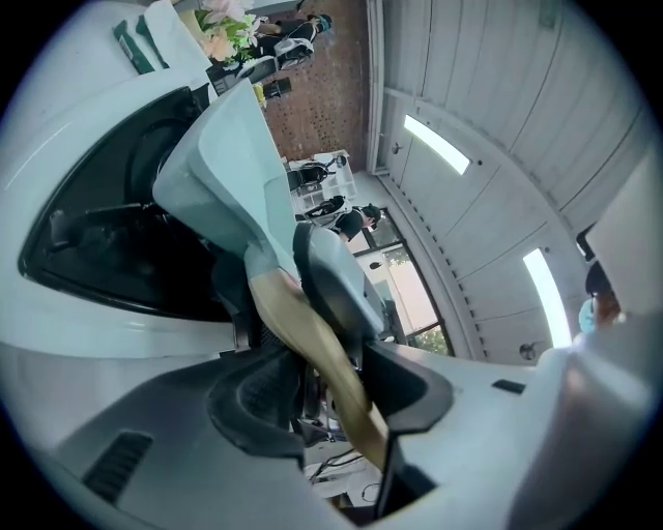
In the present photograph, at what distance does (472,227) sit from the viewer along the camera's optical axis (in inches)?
67.92

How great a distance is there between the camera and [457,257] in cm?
219.8

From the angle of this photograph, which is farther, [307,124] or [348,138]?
[348,138]

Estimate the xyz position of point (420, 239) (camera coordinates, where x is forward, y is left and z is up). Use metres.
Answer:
(2.832, -1.744, 0.513)

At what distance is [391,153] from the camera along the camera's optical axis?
2991 mm

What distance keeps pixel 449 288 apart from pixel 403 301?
84.9cm

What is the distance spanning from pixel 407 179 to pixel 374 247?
1622 millimetres

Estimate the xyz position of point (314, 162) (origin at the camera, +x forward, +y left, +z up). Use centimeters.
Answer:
(220.6, 27.2, 164.2)

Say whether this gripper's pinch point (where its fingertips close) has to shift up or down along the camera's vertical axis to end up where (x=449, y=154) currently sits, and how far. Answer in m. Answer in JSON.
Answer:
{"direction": "up", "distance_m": 1.363}

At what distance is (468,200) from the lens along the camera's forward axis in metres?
1.647

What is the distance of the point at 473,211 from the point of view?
1.624 meters

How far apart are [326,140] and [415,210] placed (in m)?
2.401

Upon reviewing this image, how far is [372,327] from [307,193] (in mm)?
3316

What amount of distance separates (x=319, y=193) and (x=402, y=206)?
1.779m

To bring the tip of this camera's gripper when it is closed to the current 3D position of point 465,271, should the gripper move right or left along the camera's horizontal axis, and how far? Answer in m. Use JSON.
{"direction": "right", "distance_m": 2.157}

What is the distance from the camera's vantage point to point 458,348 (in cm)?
210.8

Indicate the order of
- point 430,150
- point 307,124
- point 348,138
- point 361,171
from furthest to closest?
point 361,171
point 348,138
point 307,124
point 430,150

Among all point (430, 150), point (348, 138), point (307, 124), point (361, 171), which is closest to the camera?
point (430, 150)

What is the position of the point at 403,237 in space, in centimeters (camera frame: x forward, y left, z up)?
(321.2, -156.7, 61.2)

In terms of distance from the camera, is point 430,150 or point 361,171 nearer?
point 430,150

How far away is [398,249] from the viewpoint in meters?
3.161

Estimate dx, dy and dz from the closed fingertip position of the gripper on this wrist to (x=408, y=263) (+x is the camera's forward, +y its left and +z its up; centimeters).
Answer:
(291.7, -157.4, 9.6)

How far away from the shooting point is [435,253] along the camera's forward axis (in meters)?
2.581

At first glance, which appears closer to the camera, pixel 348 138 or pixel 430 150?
pixel 430 150

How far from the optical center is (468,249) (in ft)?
6.285

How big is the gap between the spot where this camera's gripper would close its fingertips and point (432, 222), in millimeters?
3218

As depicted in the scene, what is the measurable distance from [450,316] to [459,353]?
0.719 meters
